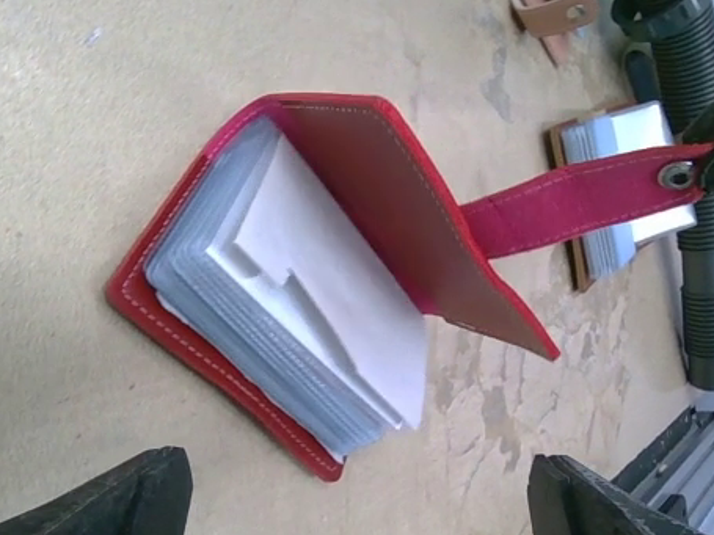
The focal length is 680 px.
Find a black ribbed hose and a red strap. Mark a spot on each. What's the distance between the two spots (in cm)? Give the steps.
Black ribbed hose: pixel (689, 54), depth ≈ 47.5 cm
Red strap: pixel (597, 193), depth ≈ 16.8 cm
Gap across the image ≈ 23.5 cm
Depth gap = 47.5 - 16.8 = 30.7 cm
Straight-line distance = √(gap across the image² + depth gap²) = √(23.5² + 30.7²) = 38.7 cm
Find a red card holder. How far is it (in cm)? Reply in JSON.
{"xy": [435, 240], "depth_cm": 19.5}
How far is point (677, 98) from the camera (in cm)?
50.1
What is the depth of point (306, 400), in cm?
21.7
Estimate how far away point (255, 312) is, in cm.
18.8
